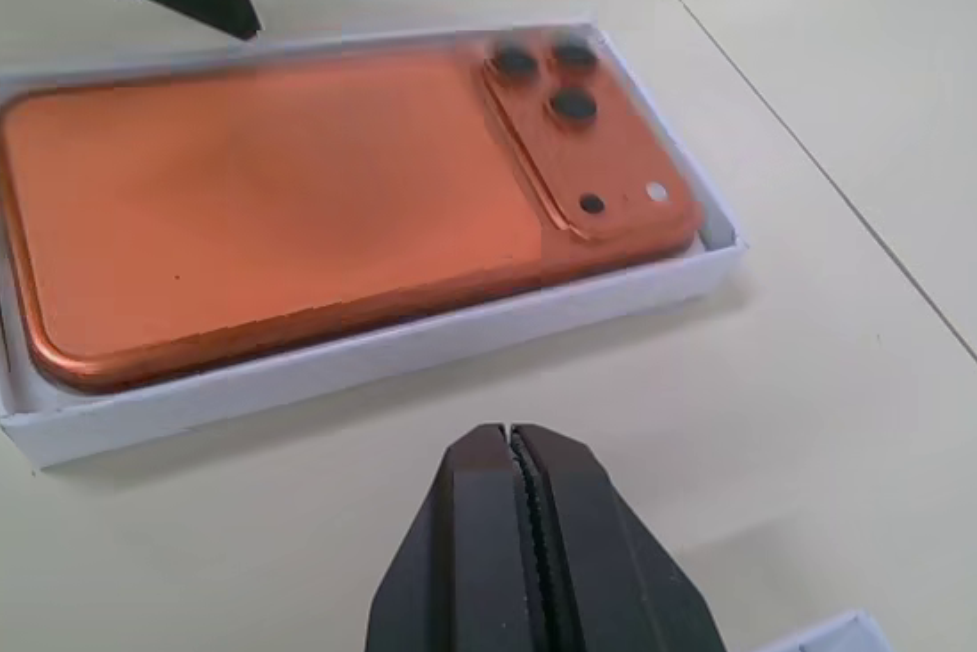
Give the true size of the slim orange phone at (173, 259) along its longest axis.
[a] 238 mm [b] 339 mm [c] 167 mm [d] 482 mm

c

What's the depth to the slim orange phone at (173, 259)?
[a] 276 mm [b] 153 mm [c] 85 mm

b

Quick one: depth of the white box at (57, 426)?
[a] 212 mm [b] 137 mm [c] 329 mm

b

